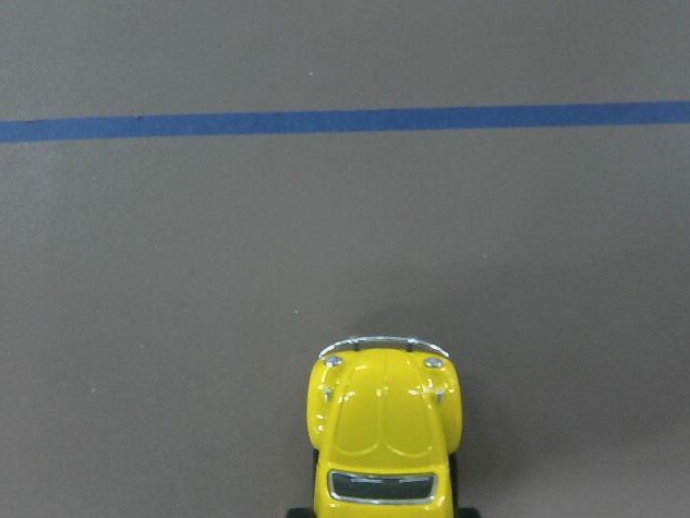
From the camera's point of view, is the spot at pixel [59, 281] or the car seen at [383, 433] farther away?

spot at pixel [59, 281]

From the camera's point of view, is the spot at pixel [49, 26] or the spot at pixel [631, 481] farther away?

spot at pixel [49, 26]

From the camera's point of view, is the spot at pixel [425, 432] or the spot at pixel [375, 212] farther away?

spot at pixel [375, 212]

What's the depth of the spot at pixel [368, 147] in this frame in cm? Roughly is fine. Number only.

21

